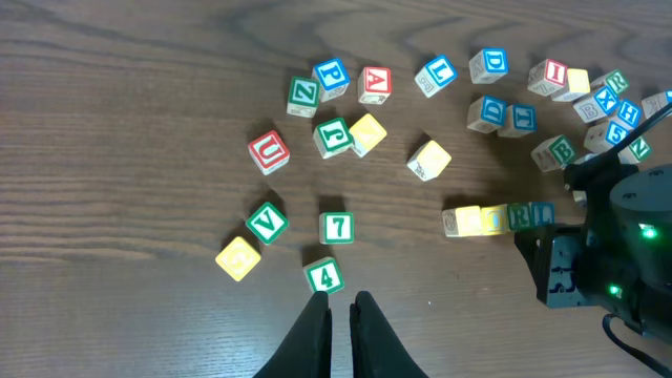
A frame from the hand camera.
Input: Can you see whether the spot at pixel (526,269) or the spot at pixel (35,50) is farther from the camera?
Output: The spot at pixel (526,269).
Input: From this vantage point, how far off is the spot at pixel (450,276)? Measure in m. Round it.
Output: About 0.38 meters from the camera.
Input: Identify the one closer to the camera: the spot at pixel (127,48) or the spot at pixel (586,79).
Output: Pretty sure it's the spot at pixel (127,48).
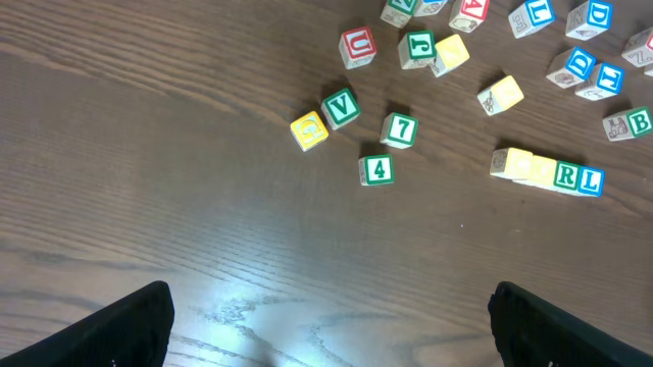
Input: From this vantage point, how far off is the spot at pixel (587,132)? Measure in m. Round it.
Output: About 0.41 meters from the camera.
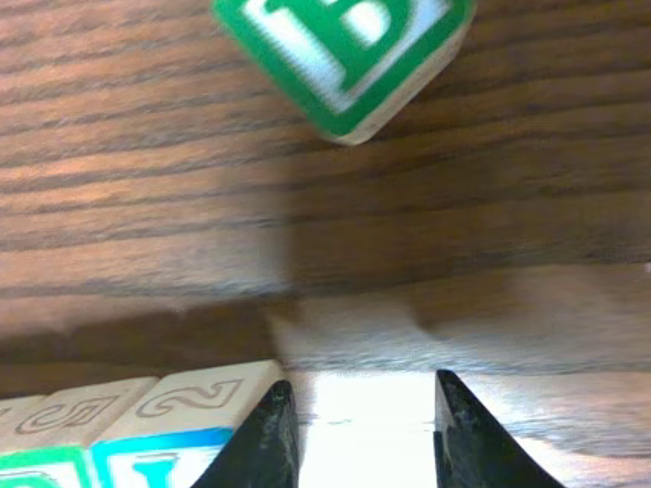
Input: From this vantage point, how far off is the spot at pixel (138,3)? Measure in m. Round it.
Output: About 0.11 meters from the camera.
